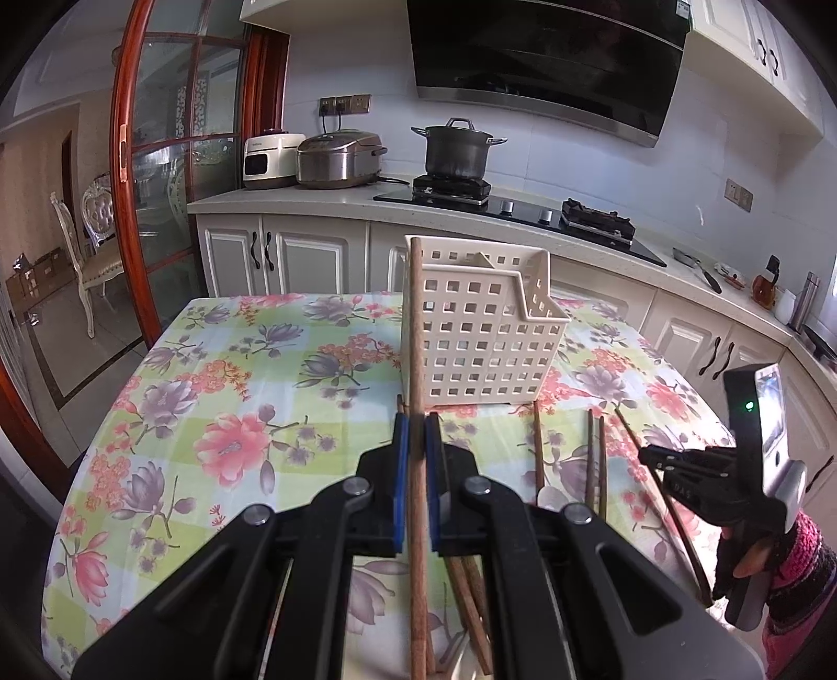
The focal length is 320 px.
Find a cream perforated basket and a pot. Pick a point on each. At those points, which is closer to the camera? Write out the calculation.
Cream perforated basket: at (492, 324), depth ≈ 26.5 cm
Pot: at (457, 152), depth ≈ 80.7 cm
Comparison: 26.5 < 80.7
Closer to the camera: cream perforated basket
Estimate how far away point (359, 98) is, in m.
1.079
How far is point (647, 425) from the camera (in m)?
0.311
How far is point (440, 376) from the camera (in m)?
0.295
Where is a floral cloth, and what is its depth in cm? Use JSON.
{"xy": [257, 400], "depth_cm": 30.0}
